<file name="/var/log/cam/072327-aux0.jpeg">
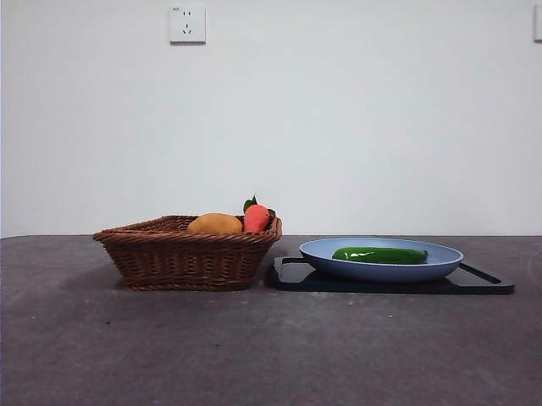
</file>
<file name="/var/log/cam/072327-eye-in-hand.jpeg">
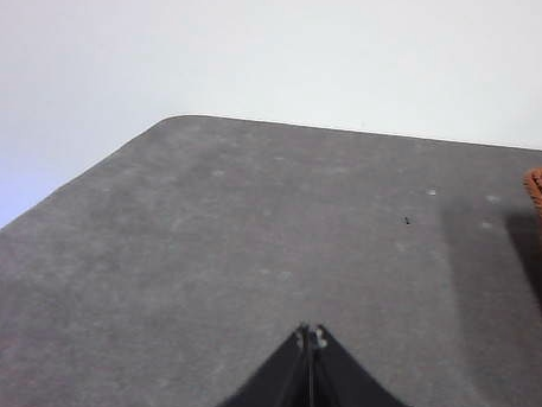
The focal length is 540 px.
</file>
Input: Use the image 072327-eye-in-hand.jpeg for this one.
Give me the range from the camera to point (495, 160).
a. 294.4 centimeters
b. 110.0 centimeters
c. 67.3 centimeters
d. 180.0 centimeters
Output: c.
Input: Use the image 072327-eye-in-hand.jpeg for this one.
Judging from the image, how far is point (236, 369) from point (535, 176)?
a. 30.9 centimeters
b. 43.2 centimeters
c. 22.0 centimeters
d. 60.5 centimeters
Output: a.
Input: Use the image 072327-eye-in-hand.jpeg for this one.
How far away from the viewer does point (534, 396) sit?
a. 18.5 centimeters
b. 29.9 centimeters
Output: b.
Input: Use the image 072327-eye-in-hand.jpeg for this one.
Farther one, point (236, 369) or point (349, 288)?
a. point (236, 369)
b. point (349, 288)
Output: b.
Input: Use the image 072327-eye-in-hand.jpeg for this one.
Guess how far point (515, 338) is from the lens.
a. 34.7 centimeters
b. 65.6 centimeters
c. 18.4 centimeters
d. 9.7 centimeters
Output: a.
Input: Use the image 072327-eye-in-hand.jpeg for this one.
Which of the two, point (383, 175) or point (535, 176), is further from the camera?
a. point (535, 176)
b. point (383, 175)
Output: b.
